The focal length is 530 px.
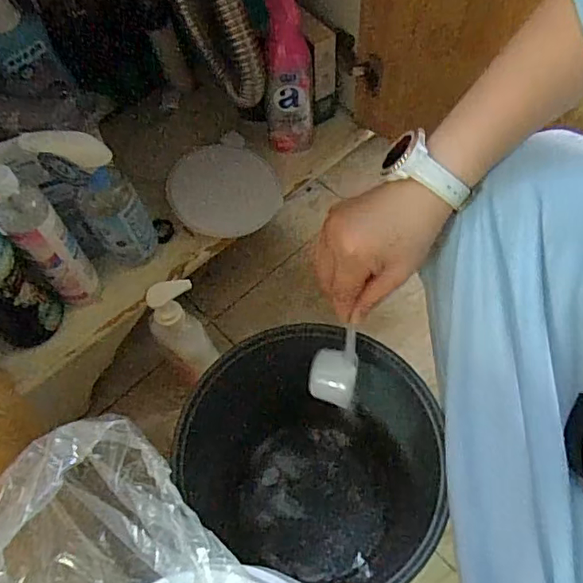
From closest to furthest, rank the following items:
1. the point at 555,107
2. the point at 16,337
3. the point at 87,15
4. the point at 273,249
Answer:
1. the point at 555,107
2. the point at 16,337
3. the point at 87,15
4. the point at 273,249

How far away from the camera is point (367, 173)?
0.899 m

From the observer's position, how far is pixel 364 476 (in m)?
0.664

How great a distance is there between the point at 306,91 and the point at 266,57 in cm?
7.3

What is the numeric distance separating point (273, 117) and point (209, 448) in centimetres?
43.1

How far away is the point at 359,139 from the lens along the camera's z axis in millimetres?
754

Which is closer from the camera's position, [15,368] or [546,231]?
[546,231]

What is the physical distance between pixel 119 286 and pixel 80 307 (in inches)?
2.31

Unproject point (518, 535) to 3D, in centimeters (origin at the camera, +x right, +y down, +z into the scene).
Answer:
(15.9, 17.1, 38.5)

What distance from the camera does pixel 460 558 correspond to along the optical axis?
0.379 metres

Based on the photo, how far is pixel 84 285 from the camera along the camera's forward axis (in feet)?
1.991

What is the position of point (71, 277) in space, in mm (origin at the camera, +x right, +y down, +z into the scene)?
(-246, -15, 588)

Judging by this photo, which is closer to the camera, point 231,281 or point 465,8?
point 465,8

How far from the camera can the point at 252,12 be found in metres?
0.574

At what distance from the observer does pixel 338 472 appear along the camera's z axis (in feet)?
2.191

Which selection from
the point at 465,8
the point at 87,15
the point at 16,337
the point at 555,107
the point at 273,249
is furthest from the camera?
the point at 273,249

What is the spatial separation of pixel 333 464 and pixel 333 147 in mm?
422

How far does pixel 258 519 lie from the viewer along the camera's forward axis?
0.642 metres

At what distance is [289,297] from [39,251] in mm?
368

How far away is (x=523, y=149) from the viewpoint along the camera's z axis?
0.371 m

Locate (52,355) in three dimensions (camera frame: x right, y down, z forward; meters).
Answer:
(-0.285, 0.076, 0.627)

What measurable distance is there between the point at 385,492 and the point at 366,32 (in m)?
0.560

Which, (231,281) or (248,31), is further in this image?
(231,281)
